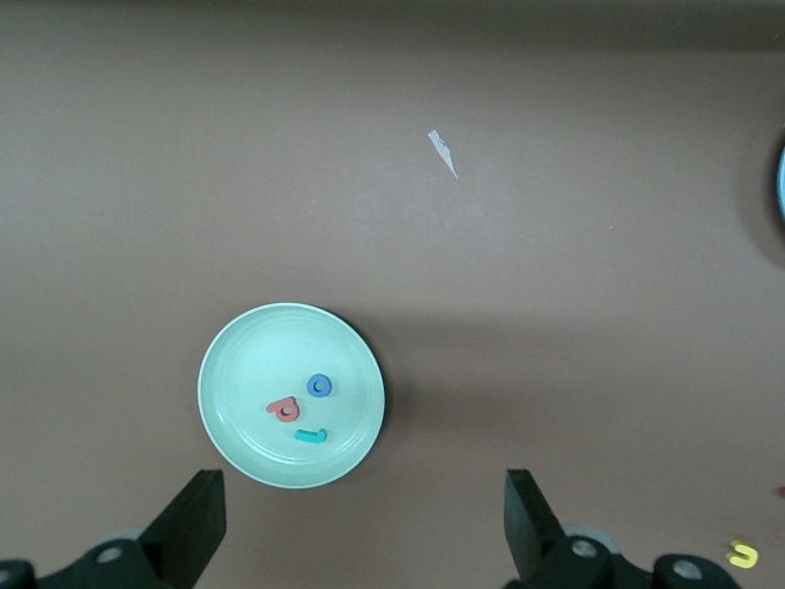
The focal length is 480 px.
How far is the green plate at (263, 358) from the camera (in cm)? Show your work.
Real size ≈ 19.7 cm
Edges: (291, 303), (291, 487)
Size in pixels = 487 - 303 = 184 px
Distance = focal length * real size / size in pixels = 480 * 19.7 / 184 = 51.4 cm
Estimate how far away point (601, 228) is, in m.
0.473
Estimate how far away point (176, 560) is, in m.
0.118
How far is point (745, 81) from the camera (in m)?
0.448
